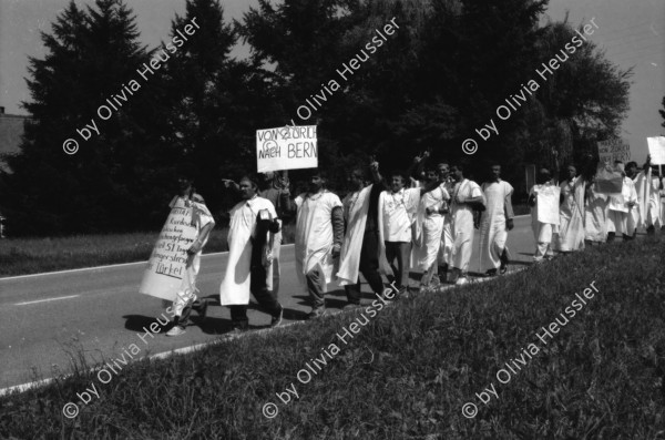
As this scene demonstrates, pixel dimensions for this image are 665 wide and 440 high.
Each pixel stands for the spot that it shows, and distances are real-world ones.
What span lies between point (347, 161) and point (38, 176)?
44.9ft

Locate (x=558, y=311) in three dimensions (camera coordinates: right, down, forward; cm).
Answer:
(221, 90, 714)

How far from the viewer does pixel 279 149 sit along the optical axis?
30.1ft

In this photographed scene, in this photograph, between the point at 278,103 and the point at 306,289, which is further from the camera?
the point at 278,103

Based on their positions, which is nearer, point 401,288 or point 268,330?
point 268,330

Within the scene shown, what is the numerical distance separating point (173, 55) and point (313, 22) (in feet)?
22.6

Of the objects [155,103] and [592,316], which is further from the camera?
[155,103]

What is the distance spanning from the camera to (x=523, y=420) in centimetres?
485

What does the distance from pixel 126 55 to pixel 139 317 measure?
27782 mm

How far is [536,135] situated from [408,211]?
91.4 feet

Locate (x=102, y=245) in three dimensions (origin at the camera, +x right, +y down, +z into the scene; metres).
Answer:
(-6.83, 0.76, 21.61)

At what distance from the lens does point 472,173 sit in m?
35.8

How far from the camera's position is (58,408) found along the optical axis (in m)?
4.62

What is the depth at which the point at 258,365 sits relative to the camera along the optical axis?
216 inches

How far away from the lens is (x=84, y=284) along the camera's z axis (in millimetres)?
12812

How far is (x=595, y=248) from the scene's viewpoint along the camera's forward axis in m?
12.8

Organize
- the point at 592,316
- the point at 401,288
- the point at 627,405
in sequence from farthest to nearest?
1. the point at 401,288
2. the point at 592,316
3. the point at 627,405

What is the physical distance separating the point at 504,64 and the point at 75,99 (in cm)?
2030

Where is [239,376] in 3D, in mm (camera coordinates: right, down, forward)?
(-658, 1112, 5180)

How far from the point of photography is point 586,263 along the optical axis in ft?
35.0

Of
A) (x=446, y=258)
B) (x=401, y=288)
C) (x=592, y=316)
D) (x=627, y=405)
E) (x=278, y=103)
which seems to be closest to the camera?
(x=627, y=405)

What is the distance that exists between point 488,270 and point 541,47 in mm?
29394

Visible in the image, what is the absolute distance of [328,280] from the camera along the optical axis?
891 cm
